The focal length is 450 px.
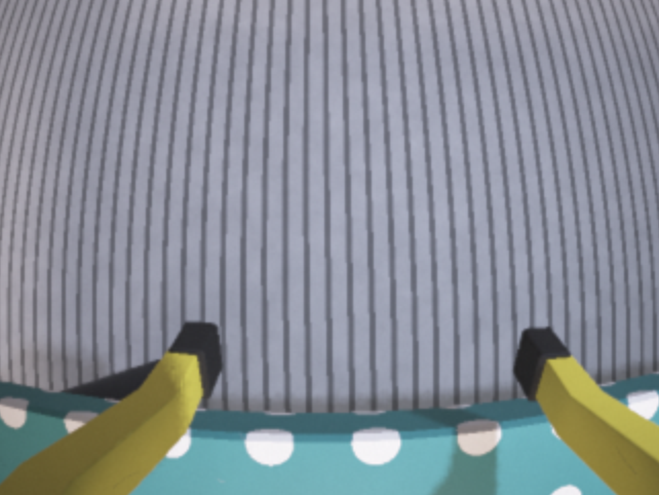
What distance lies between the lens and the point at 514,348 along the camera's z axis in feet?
2.712

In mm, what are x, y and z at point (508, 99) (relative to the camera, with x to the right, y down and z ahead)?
(383, -311, 879)

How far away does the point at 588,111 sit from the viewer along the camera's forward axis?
87.4 cm

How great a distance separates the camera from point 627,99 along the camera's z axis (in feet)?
2.878

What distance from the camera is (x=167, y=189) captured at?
0.868 m

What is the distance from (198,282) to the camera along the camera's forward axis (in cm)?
84.8

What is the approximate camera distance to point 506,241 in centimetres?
84.8

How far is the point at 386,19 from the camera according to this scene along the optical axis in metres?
0.901

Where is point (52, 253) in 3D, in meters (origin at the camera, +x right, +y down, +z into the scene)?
(-0.600, 0.026, 0.857)

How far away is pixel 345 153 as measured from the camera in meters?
0.870

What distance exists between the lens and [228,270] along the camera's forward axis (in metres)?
0.850
